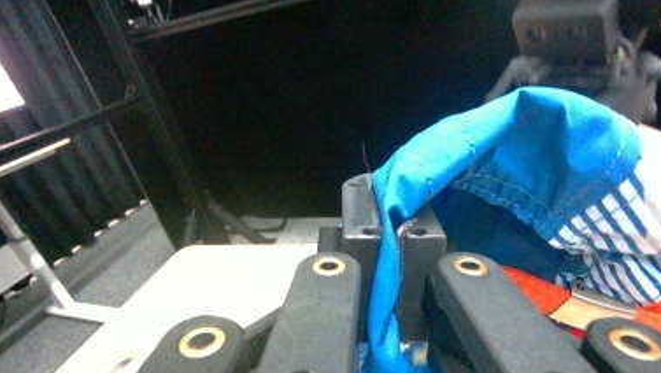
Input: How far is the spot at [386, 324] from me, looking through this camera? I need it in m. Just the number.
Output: 0.079
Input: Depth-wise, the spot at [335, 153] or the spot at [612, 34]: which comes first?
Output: spot at [612, 34]
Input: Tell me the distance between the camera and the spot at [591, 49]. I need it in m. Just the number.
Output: 0.183
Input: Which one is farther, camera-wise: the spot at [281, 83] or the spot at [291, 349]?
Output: spot at [281, 83]
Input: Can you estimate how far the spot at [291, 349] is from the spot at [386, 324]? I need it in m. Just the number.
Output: 0.032
